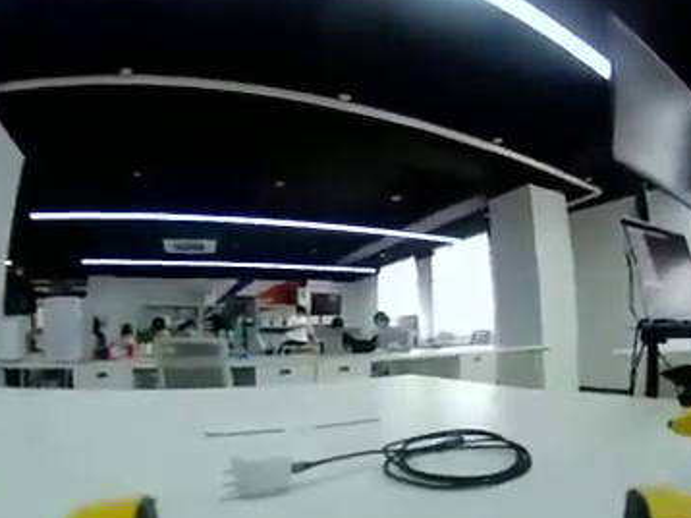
- Please compare the small white charger adapter at (261, 474) and the stand at (668, 287) and say which is nearer to the camera.
- the small white charger adapter
- What's the camera depth reading for the point at (572, 383)?
- 159.9 in
- From this vantage point, how far off is the point at (280, 182)?
- 181.9 in
- The point at (645, 72) — depth?
- 26.8 in
- Hey, which is nearer the camera, the point at (377, 261) or the point at (188, 517)?
- the point at (188, 517)
- How far away does the point at (294, 517) sit from the point where this was shot?
- 10.8 in
- Along the viewing direction, how far away is the point at (566, 489)?
- 10.8 in
